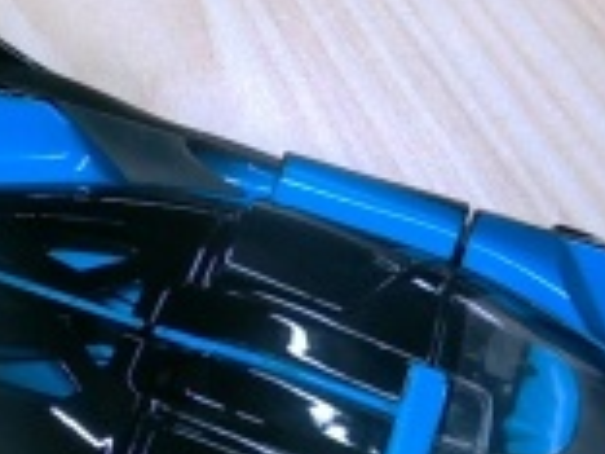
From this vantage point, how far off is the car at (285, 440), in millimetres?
86 millimetres

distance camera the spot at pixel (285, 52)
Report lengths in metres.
0.153 metres

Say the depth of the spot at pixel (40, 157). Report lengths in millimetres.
105 millimetres

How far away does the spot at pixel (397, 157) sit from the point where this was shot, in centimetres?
14.1 centimetres

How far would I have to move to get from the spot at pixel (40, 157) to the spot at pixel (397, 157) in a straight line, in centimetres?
6.1 centimetres

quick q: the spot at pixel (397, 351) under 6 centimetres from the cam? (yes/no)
No

